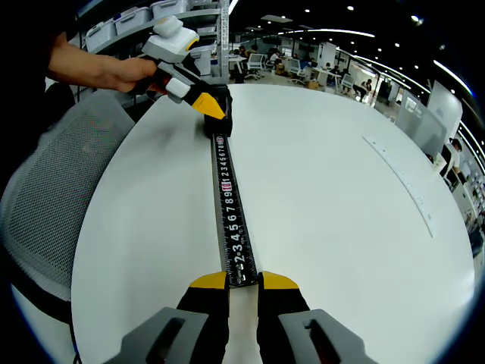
Query: how far away is the tape measure from the camera in this shot
[A] 24 centimetres
[B] 44 centimetres
[C] 80 centimetres
[D] 13 centimetres
Result: [D] 13 centimetres
